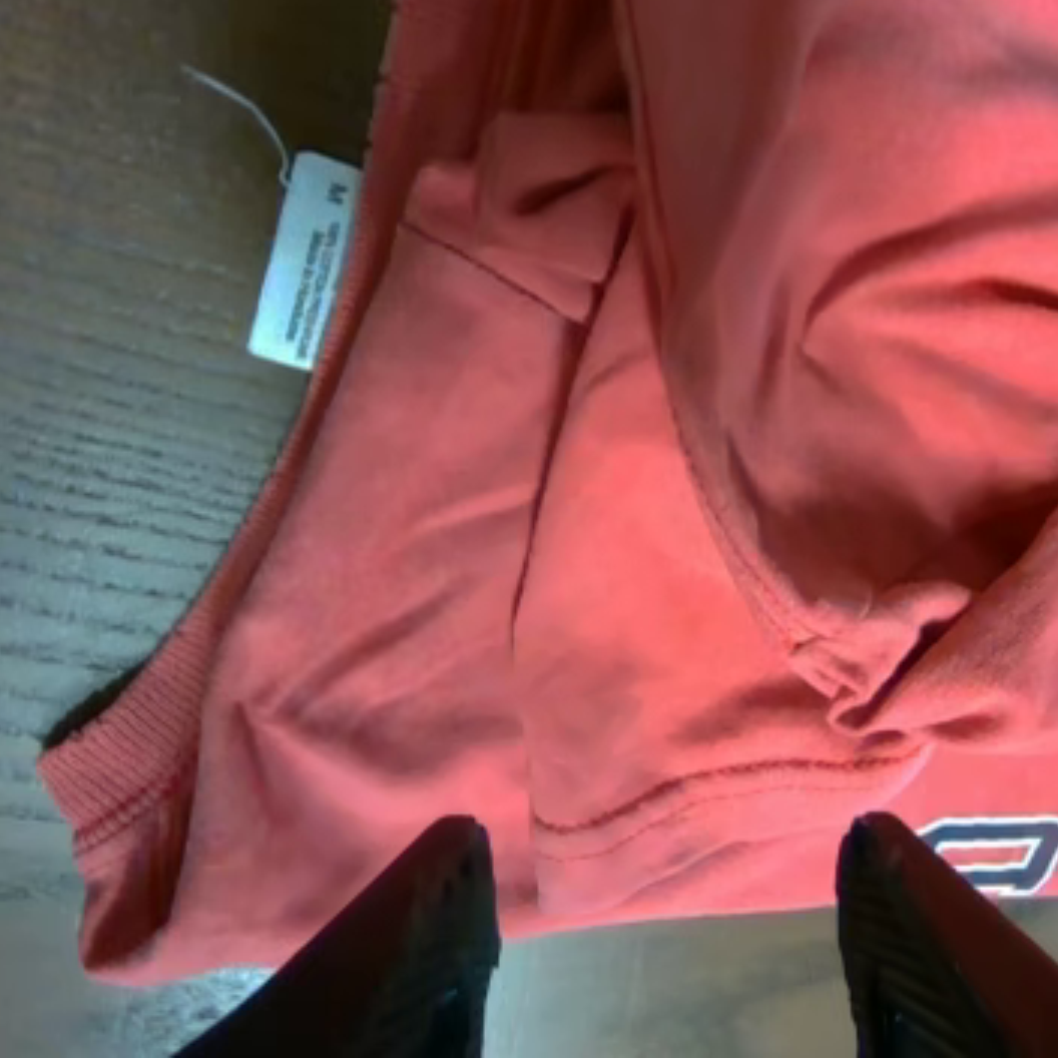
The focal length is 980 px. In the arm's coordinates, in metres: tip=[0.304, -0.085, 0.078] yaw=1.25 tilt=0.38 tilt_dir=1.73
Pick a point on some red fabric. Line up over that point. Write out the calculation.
Red fabric: pixel (611, 551)
Where the gripper would land: (505, 588)
Offset right in the picture ≈ 0.018 m
Offset up in the picture ≈ 0.007 m
Picture right, in the arm's axes = (cos(yaw), sin(yaw)) = (cos(1.25), sin(1.25)) = (0.315, 0.949)
Picture up, in the arm's axes = (-sin(yaw), cos(yaw)) = (-0.949, 0.315)
Move = offset right · picture right + offset up · picture up = 0.018 · (0.315, 0.949) + 0.007 · (-0.949, 0.315) = (-0.001, 0.019) m
New position = tip + move = (0.304, -0.085) + (-0.001, 0.019) = (0.303, -0.066) m
Length of the move = √((-0.001)² + 0.019²) = 0.019 m
Lined up before the move (within 0.02 m)? 0.019 < 0.02, so yes
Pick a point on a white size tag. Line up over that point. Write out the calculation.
White size tag: pixel (323, 184)
Where the gripper would land: (505, 588)
Offset right in the picture ≈ -0.025 m
Offset up in the picture ≈ 0.066 m
Picture right, in the arm's axes = (cos(yaw), sin(yaw)) = (cos(1.25), sin(1.25)) = (0.315, 0.949)
Picture up, in the arm's axes = (-sin(yaw), cos(yaw)) = (-0.949, 0.315)
Move = offset right · picture right + offset up · picture up = -0.025 · (0.315, 0.949) + 0.066 · (-0.949, 0.315) = (-0.071, -0.003) m
New position = tip + move = (0.304, -0.085) + (-0.071, -0.003) = (0.233, -0.088) m
Length of the move = √((-0.071)² + (-0.003)²) = 0.071 m
Lined up before the move (within 0.02 m)? 0.071 ≥ 0.02, so no
